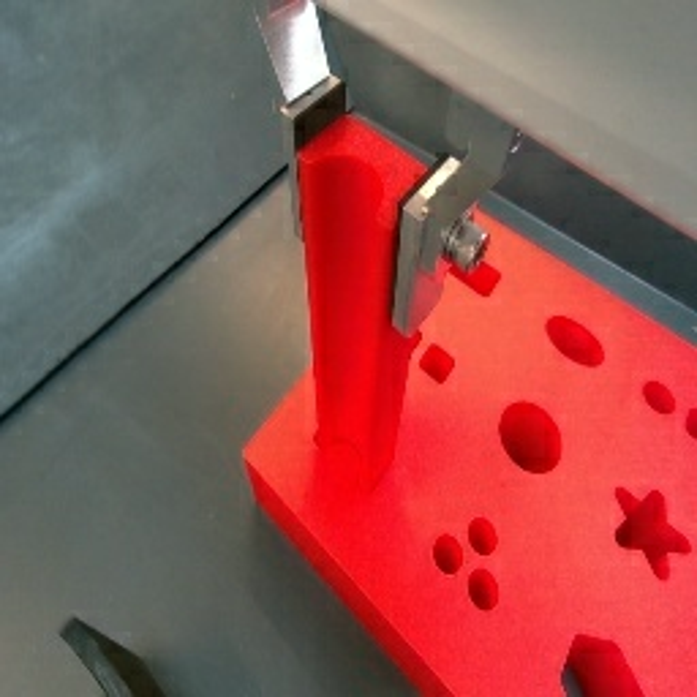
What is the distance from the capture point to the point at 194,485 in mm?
269

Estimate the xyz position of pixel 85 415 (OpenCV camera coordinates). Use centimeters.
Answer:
(-17.5, 3.5, 29.0)

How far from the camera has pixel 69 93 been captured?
0.320 metres

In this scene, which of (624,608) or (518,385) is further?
(518,385)

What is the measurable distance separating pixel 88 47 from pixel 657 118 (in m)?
0.392

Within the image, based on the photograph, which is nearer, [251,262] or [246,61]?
[251,262]

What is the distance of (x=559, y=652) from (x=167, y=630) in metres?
0.198

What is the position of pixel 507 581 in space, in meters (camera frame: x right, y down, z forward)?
(0.080, 0.083, 0.201)

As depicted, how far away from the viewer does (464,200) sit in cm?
10.7

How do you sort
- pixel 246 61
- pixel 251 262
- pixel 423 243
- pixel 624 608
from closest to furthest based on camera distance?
pixel 423 243 → pixel 624 608 → pixel 251 262 → pixel 246 61

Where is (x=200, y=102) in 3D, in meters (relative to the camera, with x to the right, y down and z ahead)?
(-0.125, -0.164, 0.376)

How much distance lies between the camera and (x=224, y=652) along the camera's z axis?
0.747ft

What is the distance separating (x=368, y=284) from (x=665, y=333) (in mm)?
244

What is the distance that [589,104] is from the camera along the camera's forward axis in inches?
2.72

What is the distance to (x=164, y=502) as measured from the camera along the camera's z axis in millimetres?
264

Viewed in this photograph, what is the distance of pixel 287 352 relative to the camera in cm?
31.8

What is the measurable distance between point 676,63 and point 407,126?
0.420 m

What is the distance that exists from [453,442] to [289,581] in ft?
0.364

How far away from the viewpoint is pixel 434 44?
0.270ft

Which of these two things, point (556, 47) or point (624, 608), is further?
point (624, 608)

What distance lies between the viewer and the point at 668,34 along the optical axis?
0.198 feet

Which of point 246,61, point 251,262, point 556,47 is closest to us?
point 556,47

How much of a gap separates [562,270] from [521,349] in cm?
6.8
